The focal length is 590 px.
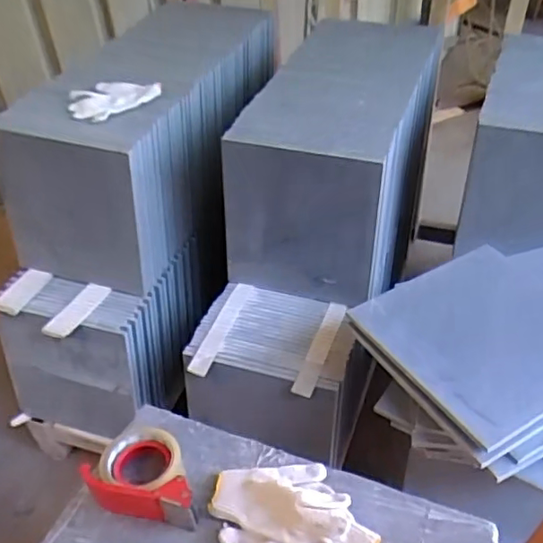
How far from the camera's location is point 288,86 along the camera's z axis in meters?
1.311

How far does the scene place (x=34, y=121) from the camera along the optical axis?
1.221 meters

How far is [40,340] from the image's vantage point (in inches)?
49.15

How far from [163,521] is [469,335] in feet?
1.638

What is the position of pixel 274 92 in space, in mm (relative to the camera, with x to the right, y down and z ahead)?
(11, -365, 1259)

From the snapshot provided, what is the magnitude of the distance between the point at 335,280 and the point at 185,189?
1.353ft

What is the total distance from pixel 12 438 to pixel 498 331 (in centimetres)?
126.5

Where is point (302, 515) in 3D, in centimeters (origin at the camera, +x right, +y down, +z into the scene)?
(3.6, 27.9, 64.4)

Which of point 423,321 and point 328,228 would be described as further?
point 328,228

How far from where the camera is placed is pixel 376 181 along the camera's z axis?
1.098 meters

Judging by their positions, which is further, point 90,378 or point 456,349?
point 90,378

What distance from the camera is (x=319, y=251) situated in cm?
118.5

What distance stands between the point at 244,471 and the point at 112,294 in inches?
26.46

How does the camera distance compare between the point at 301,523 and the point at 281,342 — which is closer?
the point at 301,523

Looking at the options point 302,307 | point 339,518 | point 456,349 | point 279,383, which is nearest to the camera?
point 339,518

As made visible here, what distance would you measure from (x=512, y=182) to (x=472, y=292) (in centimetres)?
33.7

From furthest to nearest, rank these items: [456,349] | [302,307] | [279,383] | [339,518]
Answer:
[302,307] > [279,383] > [456,349] > [339,518]

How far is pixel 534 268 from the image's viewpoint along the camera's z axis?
3.221 feet

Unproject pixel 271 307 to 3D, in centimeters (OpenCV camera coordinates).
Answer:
(0.2, 7.9, 121.9)

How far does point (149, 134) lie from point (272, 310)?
427mm

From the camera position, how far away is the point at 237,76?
5.756 feet

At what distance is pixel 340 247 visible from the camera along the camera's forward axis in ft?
3.888

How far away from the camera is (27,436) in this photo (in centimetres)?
155.2
